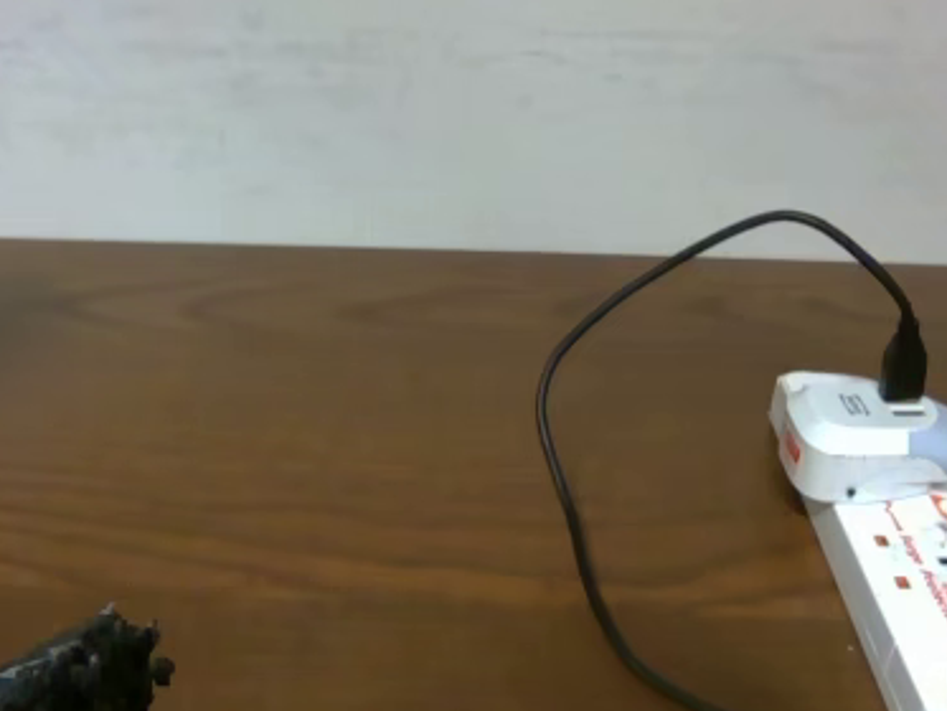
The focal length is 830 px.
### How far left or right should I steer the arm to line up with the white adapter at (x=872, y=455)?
My estimate is 13.4 cm right.

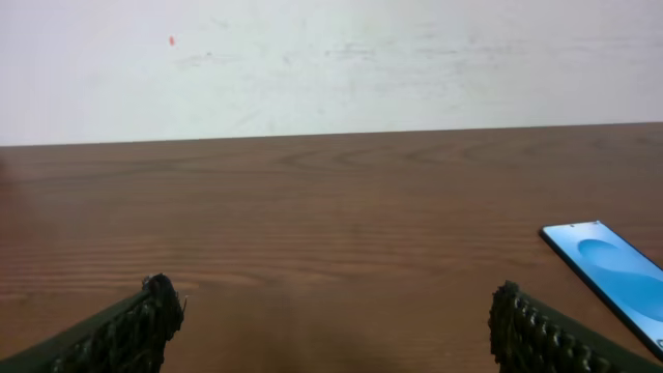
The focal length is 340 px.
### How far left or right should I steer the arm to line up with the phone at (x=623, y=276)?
My estimate is 26.2 cm right.

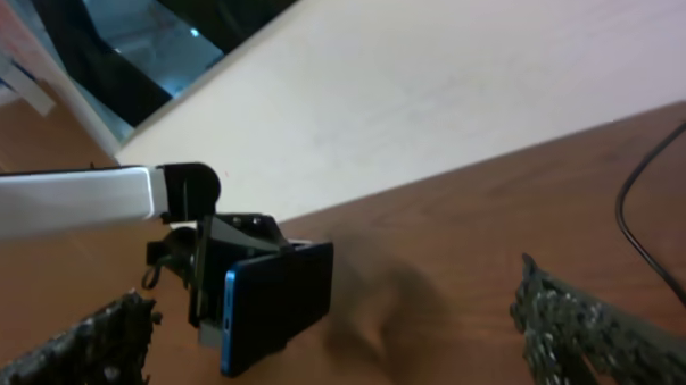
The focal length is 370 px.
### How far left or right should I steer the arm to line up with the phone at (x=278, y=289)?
My estimate is 3.1 cm left.

